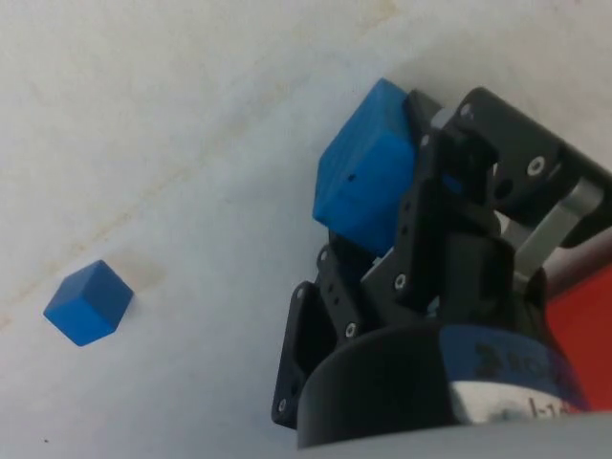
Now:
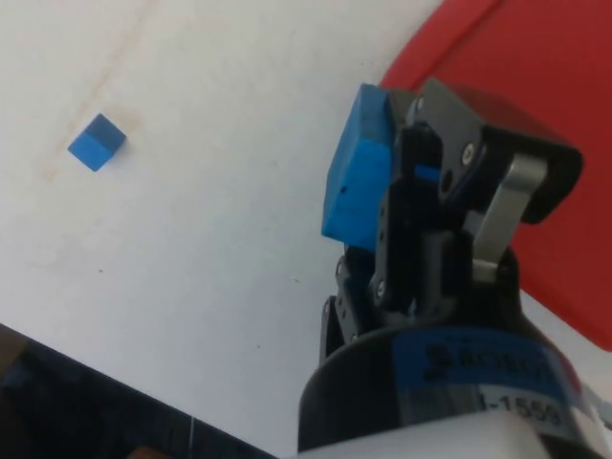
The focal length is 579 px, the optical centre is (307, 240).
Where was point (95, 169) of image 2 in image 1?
[82, 344]
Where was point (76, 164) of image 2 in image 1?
[44, 316]
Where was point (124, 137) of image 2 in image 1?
[131, 294]
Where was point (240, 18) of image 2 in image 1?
hidden
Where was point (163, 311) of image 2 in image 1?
out of view
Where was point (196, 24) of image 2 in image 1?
[287, 172]
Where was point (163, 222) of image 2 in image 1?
[156, 397]
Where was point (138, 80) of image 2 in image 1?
[173, 228]
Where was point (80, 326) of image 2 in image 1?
out of view
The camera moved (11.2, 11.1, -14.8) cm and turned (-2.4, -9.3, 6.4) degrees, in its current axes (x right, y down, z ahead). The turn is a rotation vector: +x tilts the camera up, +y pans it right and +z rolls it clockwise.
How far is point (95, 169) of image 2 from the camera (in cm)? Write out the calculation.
Match in image 1: (82, 344)
Lens distortion: small
Without the rotation = (82, 344) rotated by (2.4, 9.3, -6.4) degrees = (196, 333)
Shift in y = 333 - 169 = 164 px
Pixels from centre = 333 - 240 = 93 px
Depth = (focal length × move down - pixels from centre × move ahead) / shift = (579 × 11.1 - 93 × (-14.8)) / 164 = (6426.9 - (-1376.4)) / 164 = 7803.3 / 164 = 47.6 cm
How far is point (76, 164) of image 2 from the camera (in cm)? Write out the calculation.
Match in image 1: (44, 316)
Lens distortion: small
Without the rotation = (44, 316) rotated by (2.4, 9.3, -6.4) degrees = (159, 310)
Shift in y = 310 - 164 = 146 px
Pixels from centre = 310 - 240 = 70 px
Depth = (focal length × move down - pixels from centre × move ahead) / shift = (579 × 11.1 - 70 × (-14.8)) / 146 = (6426.9 - (-1036)) / 146 = 7462.9 / 146 = 51.1 cm
